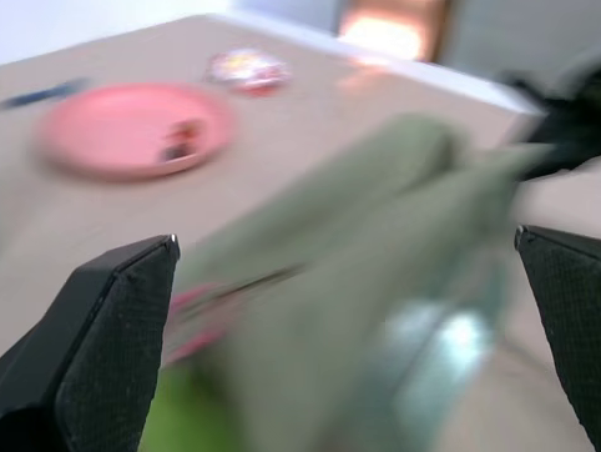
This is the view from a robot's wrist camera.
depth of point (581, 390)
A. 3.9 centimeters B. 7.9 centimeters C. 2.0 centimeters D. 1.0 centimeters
B
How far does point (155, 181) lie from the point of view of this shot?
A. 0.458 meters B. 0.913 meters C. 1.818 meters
A
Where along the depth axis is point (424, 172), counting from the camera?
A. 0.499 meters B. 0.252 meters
B
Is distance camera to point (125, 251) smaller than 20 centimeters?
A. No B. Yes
B
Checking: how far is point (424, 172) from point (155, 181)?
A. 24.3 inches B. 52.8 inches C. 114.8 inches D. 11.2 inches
D
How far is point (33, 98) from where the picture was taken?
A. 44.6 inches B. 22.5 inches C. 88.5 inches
B
